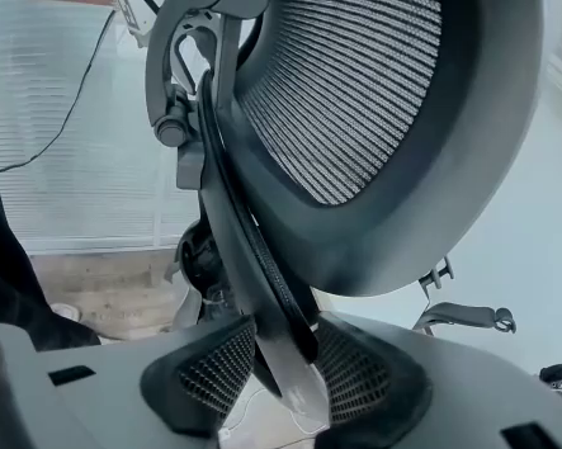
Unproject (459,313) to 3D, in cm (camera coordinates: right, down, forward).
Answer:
(128.9, 66.4, 99.9)

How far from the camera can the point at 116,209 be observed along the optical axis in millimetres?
791

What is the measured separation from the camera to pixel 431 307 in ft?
4.211

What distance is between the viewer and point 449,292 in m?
1.396

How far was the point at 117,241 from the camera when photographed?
0.877 meters

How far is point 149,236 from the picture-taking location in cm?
94.0

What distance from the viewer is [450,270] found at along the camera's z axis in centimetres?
127.0

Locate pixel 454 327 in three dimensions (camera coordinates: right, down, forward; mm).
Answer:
(1855, 1136, 1470)

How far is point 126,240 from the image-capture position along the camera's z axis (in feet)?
2.941

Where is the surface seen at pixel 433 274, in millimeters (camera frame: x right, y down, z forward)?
(1014, 343, 1052)

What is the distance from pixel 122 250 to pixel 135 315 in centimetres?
37.1

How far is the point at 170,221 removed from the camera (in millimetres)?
935

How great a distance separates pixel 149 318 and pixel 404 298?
46.18 inches

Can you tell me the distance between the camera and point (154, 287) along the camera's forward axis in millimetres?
916
